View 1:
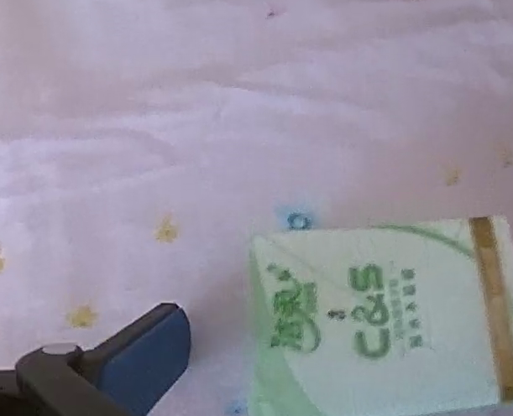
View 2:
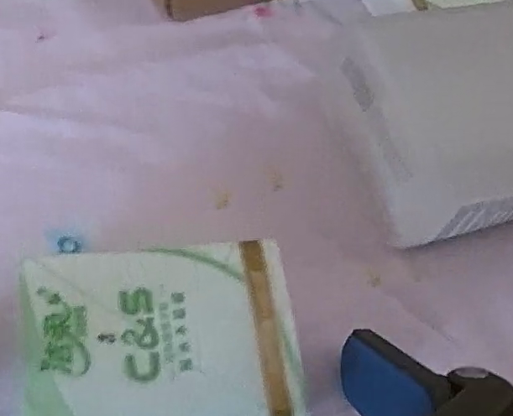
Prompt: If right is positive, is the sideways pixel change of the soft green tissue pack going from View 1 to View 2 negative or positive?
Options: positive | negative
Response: negative

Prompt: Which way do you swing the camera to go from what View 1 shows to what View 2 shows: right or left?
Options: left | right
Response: right

